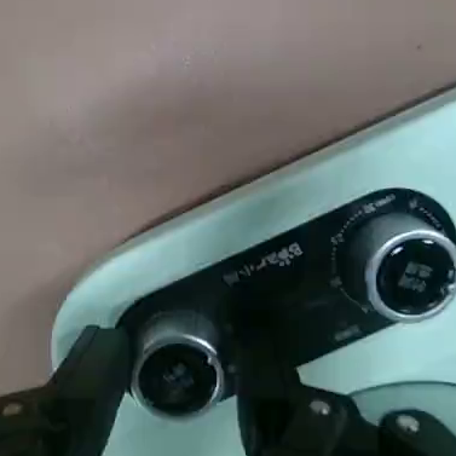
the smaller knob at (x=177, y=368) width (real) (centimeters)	2.7
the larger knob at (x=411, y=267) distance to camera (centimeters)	14.2
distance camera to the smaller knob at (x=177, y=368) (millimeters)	144
